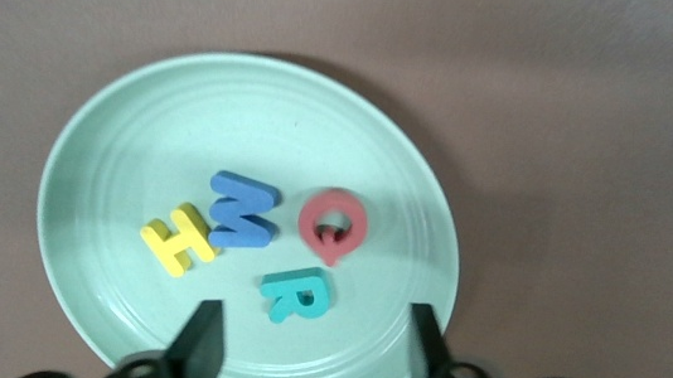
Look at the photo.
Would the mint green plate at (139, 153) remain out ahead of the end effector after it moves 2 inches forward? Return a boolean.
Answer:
true
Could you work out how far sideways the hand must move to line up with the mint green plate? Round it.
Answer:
left: 3 inches
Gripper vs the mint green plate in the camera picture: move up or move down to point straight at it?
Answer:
up
